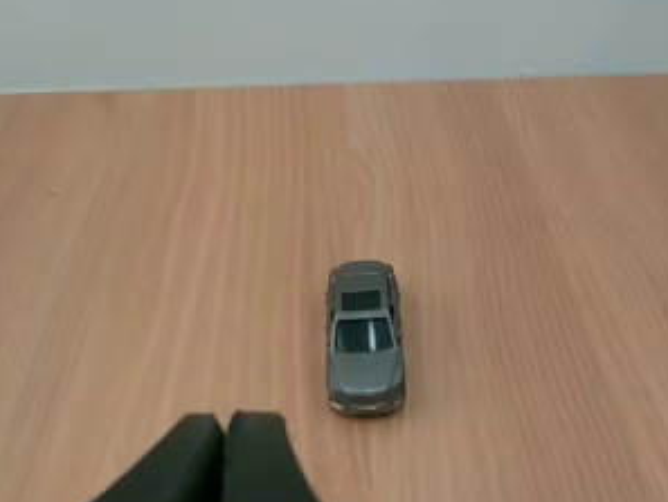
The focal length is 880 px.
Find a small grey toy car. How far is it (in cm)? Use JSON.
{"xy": [363, 293], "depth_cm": 30.3}
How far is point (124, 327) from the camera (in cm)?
32.6
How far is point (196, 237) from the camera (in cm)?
37.1
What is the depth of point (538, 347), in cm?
31.1
